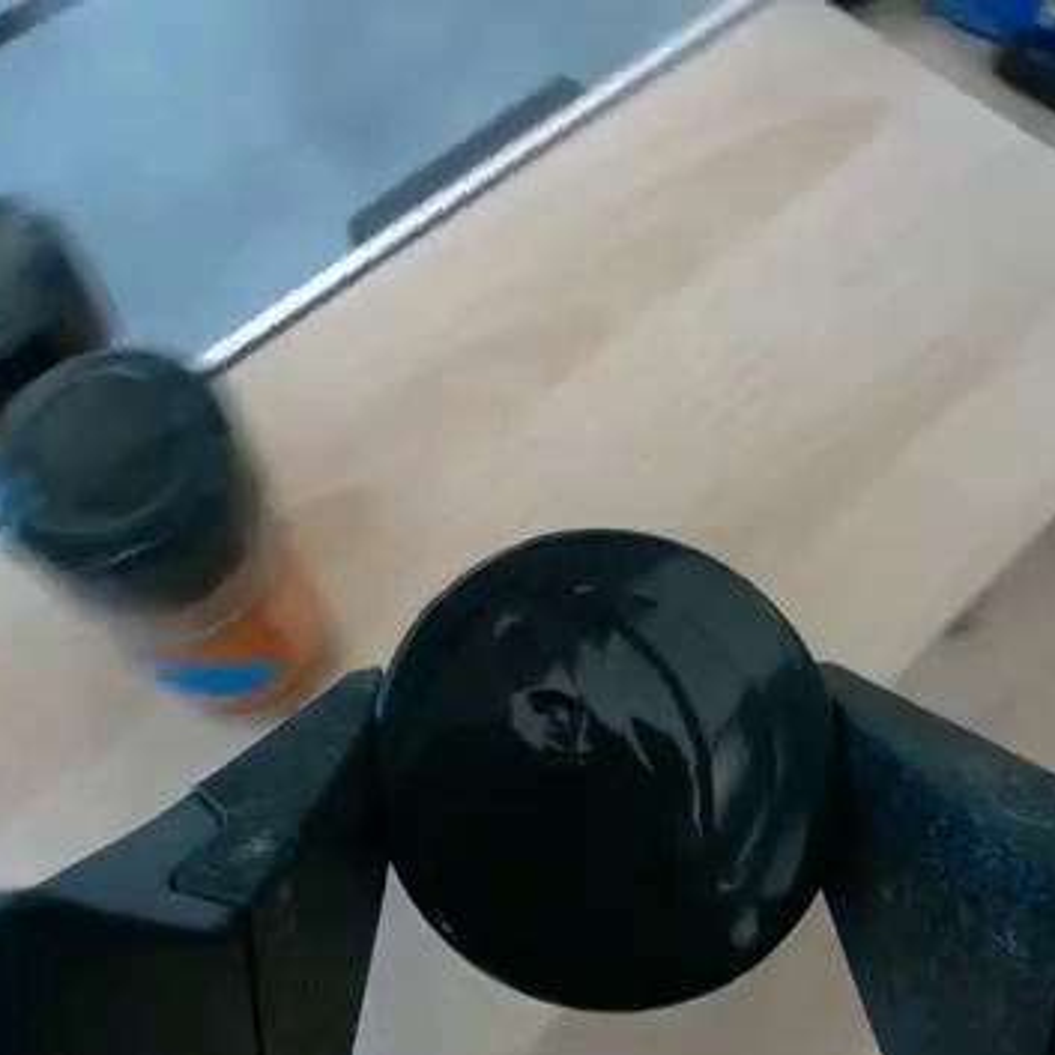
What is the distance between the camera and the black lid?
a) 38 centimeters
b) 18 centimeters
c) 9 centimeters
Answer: c) 9 centimeters
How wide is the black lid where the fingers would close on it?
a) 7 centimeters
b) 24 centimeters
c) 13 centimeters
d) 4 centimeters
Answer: d) 4 centimeters
